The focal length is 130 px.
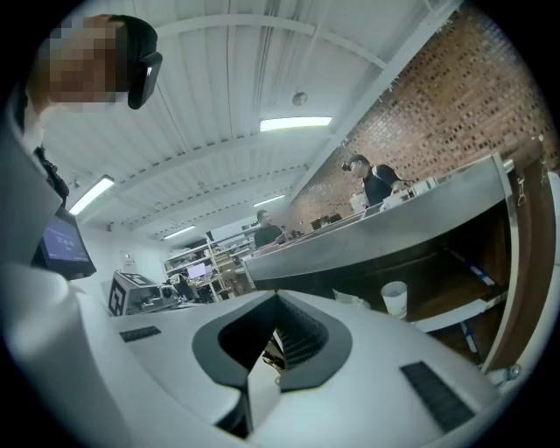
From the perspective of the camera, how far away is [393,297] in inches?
9.45

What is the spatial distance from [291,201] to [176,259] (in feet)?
13.104

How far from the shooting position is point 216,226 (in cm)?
349.4

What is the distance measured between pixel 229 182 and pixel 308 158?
1.896 metres

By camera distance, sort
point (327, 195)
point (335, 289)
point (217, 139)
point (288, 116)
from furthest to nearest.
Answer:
1. point (327, 195)
2. point (217, 139)
3. point (288, 116)
4. point (335, 289)

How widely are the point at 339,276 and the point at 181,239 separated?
4.184 meters

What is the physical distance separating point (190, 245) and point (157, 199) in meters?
1.898

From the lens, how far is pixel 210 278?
308.6cm

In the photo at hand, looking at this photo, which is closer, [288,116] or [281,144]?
[288,116]

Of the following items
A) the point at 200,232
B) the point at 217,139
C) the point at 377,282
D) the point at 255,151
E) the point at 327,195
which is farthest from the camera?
the point at 200,232

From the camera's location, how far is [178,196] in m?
2.333

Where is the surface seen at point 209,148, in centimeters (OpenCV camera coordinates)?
(-100.1, -108.4, 160.9)

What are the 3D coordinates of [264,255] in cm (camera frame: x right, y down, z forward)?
(-4.5, 9.4, 39.1)

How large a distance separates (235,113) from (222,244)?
3.151 meters

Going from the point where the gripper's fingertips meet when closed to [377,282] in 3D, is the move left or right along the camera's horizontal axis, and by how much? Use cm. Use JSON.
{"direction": "right", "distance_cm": 42.7}

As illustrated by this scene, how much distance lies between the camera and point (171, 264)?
330.4 centimetres

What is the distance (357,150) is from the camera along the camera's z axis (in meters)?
1.847

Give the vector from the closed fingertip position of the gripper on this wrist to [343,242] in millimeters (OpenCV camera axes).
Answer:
(136, -15, 143)

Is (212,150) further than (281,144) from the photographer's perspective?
No

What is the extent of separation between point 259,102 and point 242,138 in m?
0.584

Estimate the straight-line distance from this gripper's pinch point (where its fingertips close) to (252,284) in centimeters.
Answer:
39.6

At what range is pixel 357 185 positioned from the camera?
2128 mm

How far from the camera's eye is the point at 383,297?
0.266 metres

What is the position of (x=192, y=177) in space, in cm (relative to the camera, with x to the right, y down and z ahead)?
(-156.6, -83.8, 204.0)

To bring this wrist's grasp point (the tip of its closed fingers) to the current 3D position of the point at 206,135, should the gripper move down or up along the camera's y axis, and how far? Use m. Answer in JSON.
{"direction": "up", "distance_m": 1.236}

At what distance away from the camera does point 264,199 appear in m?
3.732

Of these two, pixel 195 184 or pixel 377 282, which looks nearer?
pixel 377 282
